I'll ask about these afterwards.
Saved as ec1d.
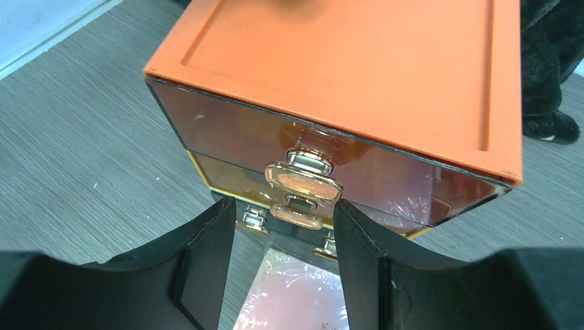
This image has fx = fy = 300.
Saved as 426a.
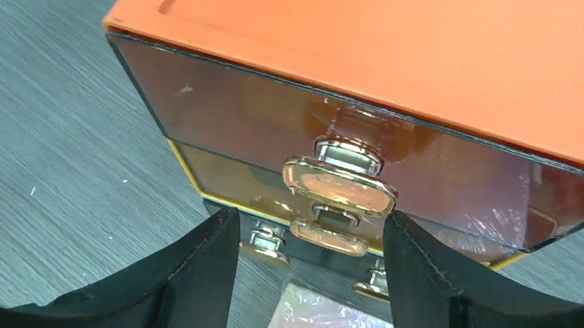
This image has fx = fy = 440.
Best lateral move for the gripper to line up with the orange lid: right.
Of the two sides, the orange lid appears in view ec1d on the right.
